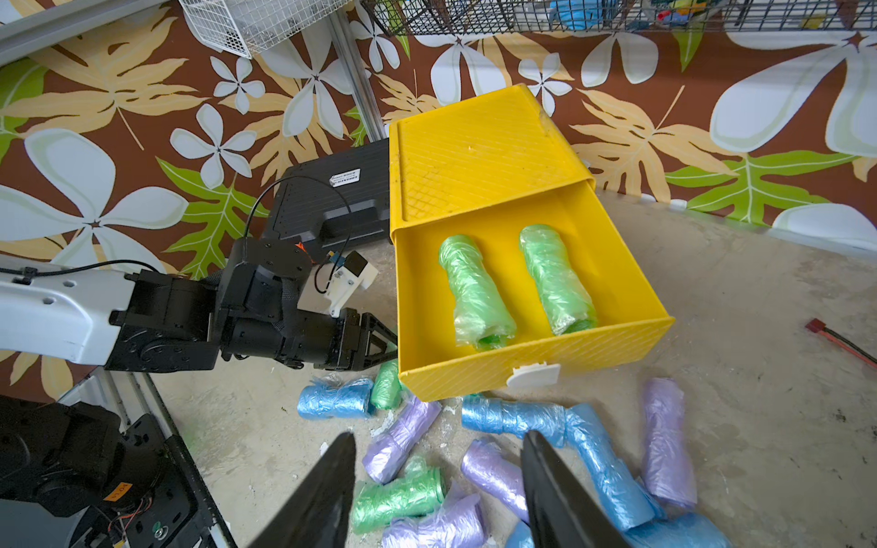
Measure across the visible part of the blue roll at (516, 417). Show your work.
Real span ≈ 11.3 cm
Edge pixels: (462, 406), (565, 427)
Apparent span = √((565 − 462)² + (427 − 406)²) = 105 px
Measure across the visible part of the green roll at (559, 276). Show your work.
Real span ≈ 3.3 cm
Edge pixels: (536, 286), (574, 271)
Apparent span = √((574 − 536)² + (286 − 271)²) = 41 px
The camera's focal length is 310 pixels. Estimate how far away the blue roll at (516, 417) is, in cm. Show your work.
Depth = focal length × real span / apparent span = 310 × 11.3 / 105 = 33.4 cm
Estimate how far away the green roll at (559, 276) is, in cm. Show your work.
Depth = focal length × real span / apparent span = 310 × 3.3 / 41 = 25.0 cm
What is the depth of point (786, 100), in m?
0.374
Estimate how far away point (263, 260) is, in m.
0.290
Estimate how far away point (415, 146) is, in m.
0.366
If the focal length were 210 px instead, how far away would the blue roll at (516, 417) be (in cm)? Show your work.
Depth = focal length × real span / apparent span = 210 × 11.3 / 105 = 22.6 cm
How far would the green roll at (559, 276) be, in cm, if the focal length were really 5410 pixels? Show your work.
Depth = focal length × real span / apparent span = 5410 × 3.3 / 41 = 435.4 cm
